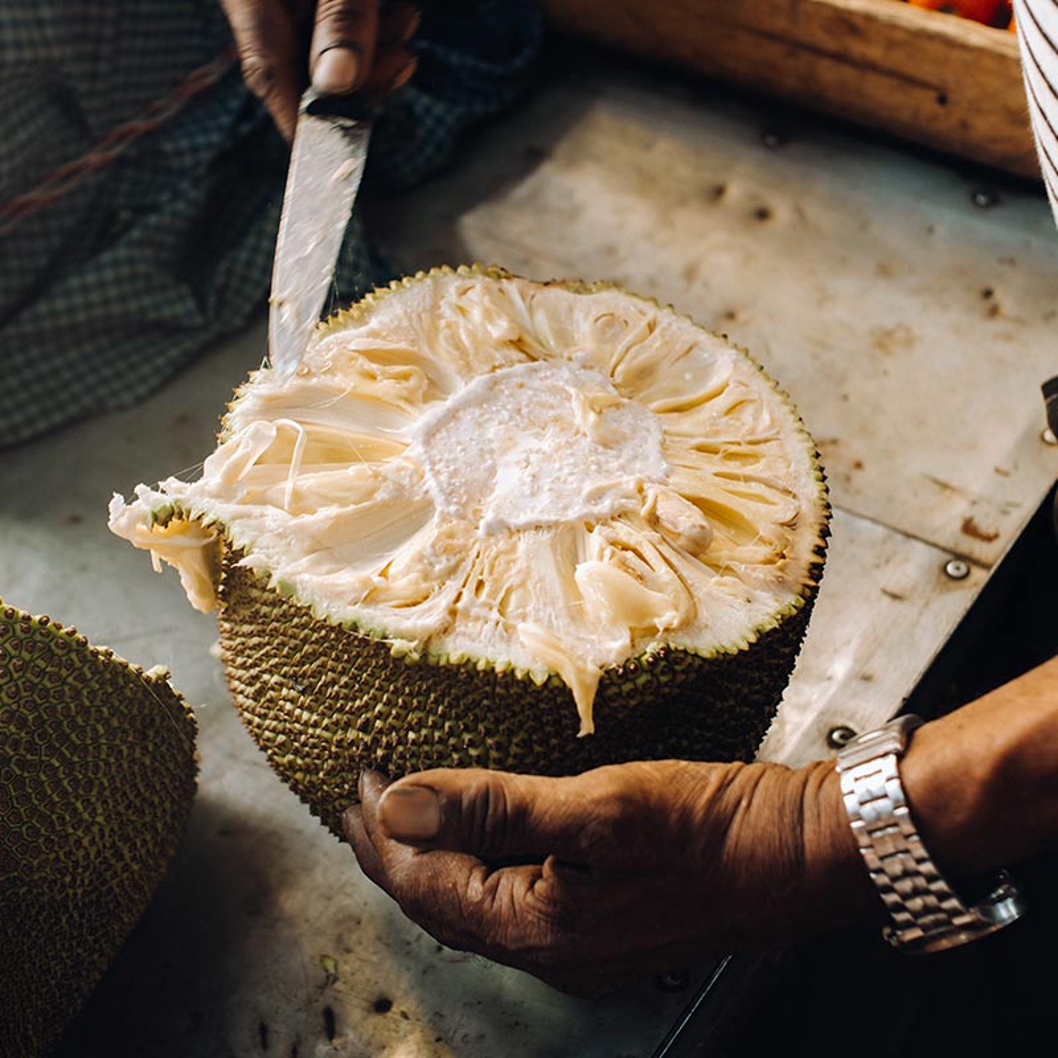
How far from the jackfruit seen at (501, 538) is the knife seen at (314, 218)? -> 13.7 cm
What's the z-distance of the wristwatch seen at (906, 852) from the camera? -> 58.1 cm
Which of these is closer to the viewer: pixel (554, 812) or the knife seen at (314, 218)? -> pixel (554, 812)
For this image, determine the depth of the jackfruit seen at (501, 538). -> 62.0 cm
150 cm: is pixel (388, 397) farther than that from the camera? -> no
